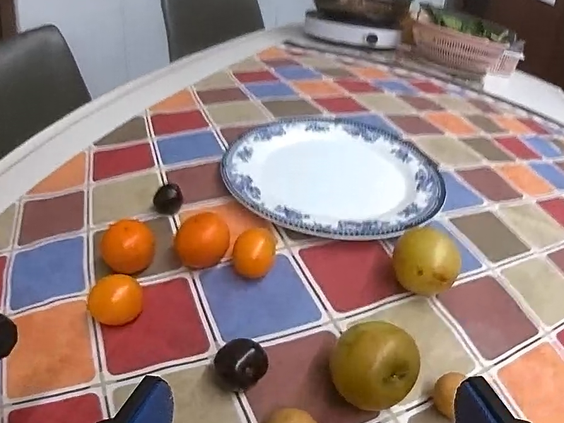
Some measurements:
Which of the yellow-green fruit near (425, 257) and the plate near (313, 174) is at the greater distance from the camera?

The plate is further.

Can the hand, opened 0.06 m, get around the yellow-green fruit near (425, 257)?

Yes.

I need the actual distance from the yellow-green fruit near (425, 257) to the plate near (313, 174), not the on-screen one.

My estimate is 0.166 m.

